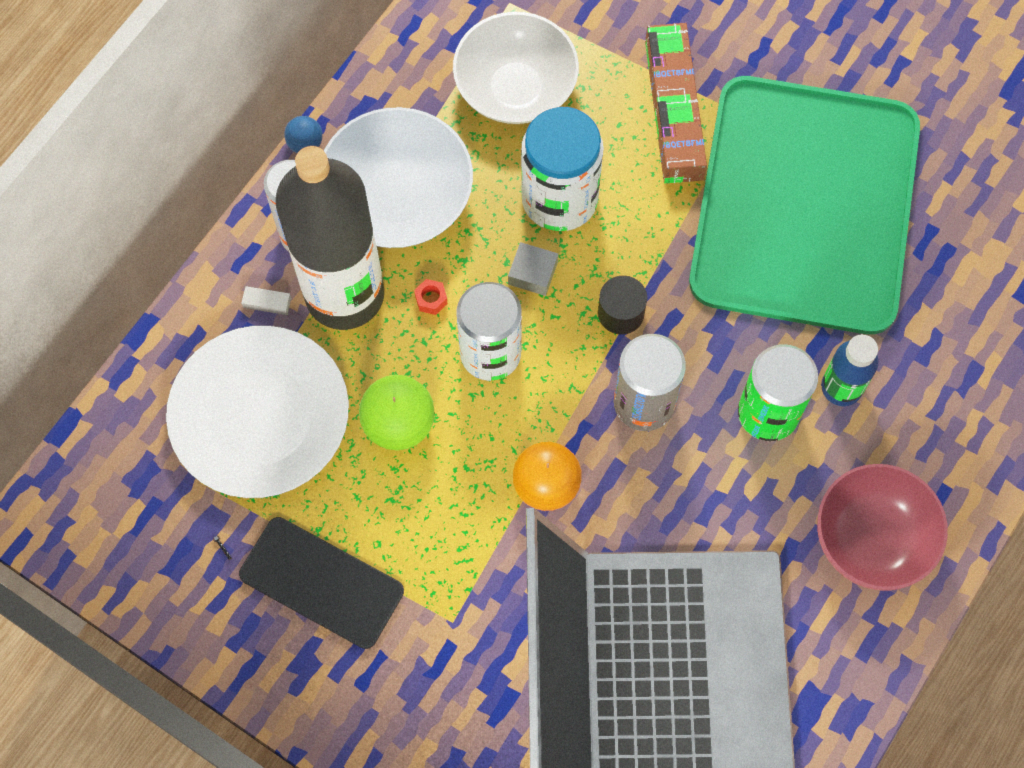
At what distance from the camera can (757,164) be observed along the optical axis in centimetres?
187.1

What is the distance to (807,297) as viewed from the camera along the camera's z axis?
1.82 meters

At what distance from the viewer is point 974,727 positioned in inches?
95.75

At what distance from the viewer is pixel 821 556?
172.1 cm

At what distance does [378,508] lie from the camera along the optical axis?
1.74 meters

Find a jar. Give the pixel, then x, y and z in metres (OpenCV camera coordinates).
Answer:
(561, 168), at (0.051, -0.223, 1.719)

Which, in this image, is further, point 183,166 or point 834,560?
point 183,166

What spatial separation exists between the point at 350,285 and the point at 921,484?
0.62m

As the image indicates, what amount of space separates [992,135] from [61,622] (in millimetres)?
1439

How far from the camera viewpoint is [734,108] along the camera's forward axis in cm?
189.6

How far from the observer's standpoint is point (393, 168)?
187.0 cm

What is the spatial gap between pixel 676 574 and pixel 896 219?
0.48 m

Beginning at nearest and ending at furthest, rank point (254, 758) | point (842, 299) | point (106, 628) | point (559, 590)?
1. point (559, 590)
2. point (106, 628)
3. point (842, 299)
4. point (254, 758)

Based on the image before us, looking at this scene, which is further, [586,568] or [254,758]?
[254,758]

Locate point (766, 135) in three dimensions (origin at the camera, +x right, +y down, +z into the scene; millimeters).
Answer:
(288, -281, 1884)

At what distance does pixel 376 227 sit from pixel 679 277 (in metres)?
0.34

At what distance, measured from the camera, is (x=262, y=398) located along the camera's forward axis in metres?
1.78

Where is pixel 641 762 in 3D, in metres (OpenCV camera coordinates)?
(0.128, 0.373, 1.638)

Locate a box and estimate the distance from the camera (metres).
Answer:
(675, 103), 1.859 metres
